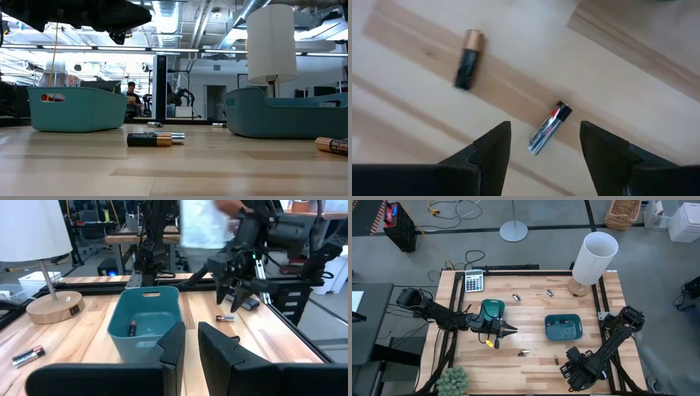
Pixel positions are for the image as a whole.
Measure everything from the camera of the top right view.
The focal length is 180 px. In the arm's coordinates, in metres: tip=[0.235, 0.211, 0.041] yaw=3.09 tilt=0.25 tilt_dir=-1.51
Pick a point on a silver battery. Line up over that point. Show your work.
Silver battery: at (549, 129)
Where the gripper would land: (542, 114)
Error right in the image ~ 0.005 m
Error up in the image ~ -0.010 m
Image right, in the arm's axes = (cos(yaw), sin(yaw)) = (cos(3.09), sin(3.09)) = (-0.999, 0.052)
Image up, in the arm's axes = (-sin(yaw), cos(yaw)) = (-0.052, -0.999)
Move = error right * image right + error up * image up = 0.005 * (-0.999, 0.052) + (-0.010) * (-0.052, -0.999) = (-0.004, 0.010) m
New position = tip + move = (0.235, 0.211) + (-0.004, 0.010) = (0.231, 0.221) m
Distance to move = sqrt((-0.004)**2 + 0.010**2) = 0.011 m
Lined up before the move (within 0.02 m)? 0.011 < 0.02, so yes
